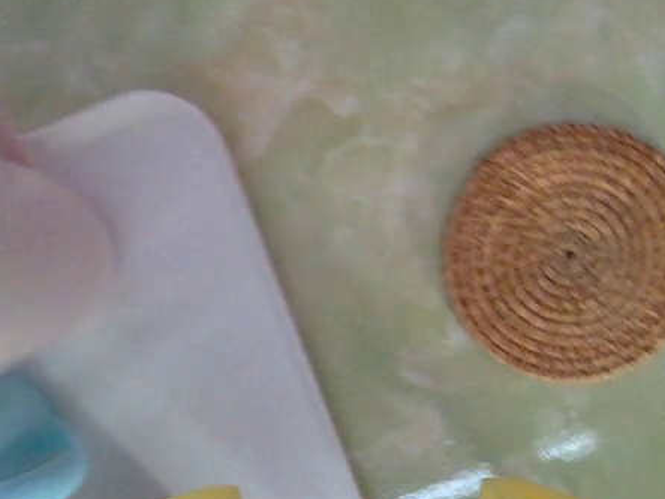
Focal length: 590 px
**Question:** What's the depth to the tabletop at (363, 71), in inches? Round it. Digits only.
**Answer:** 10

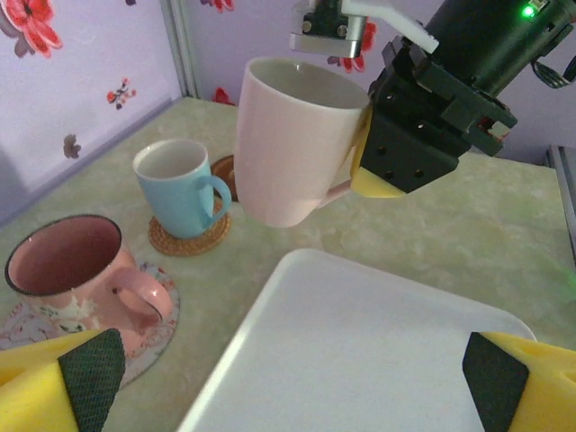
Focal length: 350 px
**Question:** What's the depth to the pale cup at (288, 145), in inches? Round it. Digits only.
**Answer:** 8

